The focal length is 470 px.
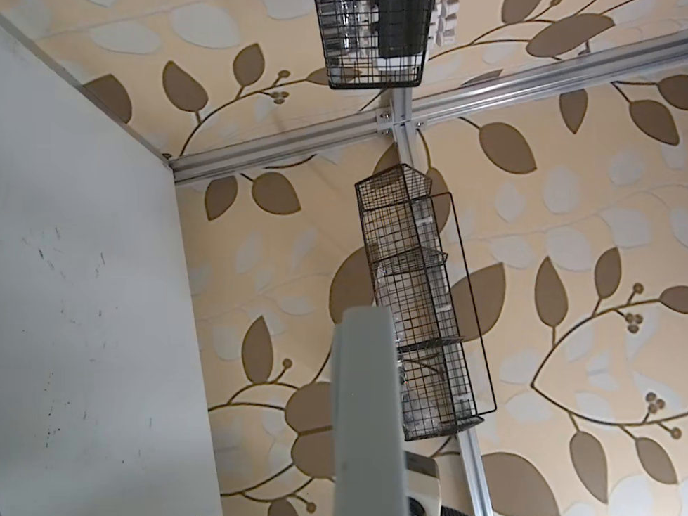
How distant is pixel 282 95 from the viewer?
0.766 metres

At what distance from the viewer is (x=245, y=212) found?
0.883 metres

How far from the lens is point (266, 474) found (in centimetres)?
77.2

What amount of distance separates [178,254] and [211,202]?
15.0 cm

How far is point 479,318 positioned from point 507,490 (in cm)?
26.3

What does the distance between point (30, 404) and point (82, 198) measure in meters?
0.239

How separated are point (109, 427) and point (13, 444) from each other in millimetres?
123

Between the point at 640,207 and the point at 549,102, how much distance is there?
0.232 m

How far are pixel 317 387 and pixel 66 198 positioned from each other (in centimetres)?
45.1

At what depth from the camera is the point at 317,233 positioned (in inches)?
33.73

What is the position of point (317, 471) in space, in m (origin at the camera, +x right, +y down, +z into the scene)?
(-0.045, 0.338, 0.764)

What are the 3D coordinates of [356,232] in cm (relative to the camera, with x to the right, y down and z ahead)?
(2.4, -3.9, 84.8)

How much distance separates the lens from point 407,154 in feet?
2.740

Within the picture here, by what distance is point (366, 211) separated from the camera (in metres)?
0.792

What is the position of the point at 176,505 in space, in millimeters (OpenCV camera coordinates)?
(-215, 300, 587)

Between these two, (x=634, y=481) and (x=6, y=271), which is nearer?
(x=6, y=271)

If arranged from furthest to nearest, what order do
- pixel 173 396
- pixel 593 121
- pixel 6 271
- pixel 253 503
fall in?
1. pixel 593 121
2. pixel 253 503
3. pixel 173 396
4. pixel 6 271

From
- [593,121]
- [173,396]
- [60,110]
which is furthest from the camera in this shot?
[593,121]

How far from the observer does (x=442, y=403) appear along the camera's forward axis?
0.681 meters

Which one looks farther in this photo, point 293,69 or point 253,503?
point 253,503

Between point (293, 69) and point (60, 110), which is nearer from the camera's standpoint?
point (60, 110)

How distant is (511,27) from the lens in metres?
0.717

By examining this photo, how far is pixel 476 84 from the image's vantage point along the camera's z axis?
2.742 ft
